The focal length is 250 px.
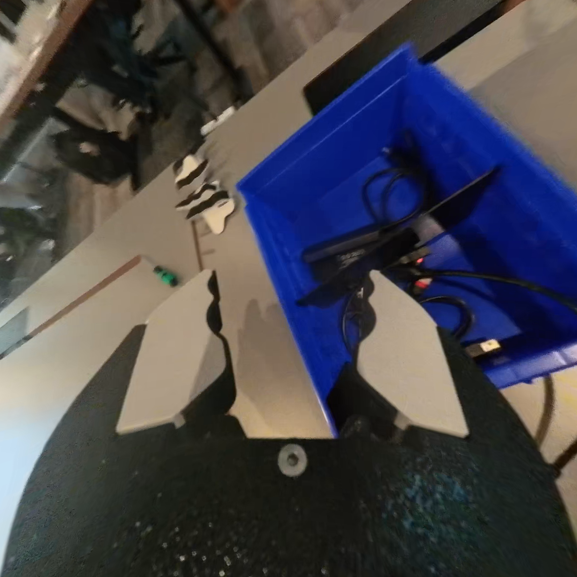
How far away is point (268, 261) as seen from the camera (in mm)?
252

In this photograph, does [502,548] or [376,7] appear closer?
[502,548]

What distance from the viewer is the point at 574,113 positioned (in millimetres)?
240

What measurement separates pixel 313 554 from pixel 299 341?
18.3 cm

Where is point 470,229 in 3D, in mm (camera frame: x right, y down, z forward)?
(193, -63, 261)

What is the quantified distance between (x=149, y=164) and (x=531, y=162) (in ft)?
7.617

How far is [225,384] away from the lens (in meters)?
0.071

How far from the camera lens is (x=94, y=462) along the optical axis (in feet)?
0.173

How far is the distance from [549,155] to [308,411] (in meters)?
0.374

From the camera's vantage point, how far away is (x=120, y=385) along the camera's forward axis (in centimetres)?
6.8

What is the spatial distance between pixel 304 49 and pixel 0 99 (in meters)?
1.599

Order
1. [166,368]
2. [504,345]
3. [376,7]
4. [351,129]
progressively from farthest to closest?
[376,7] > [351,129] > [504,345] > [166,368]

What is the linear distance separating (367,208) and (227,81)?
6.250 ft

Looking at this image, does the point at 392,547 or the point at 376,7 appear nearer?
the point at 392,547

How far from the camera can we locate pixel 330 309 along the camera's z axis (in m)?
0.309

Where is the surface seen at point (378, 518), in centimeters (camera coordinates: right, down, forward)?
(1.5, 3.9, 4.2)

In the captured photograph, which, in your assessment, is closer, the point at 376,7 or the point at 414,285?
the point at 414,285

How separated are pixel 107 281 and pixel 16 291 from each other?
11.033 feet

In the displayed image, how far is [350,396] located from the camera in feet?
0.253

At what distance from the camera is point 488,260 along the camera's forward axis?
9.83 inches

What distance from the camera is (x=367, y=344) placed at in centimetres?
8.1

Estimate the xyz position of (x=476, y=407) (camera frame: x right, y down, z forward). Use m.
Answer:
(0.048, 0.030, 0.063)

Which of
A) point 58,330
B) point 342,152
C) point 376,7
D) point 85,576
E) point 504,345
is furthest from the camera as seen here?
point 58,330
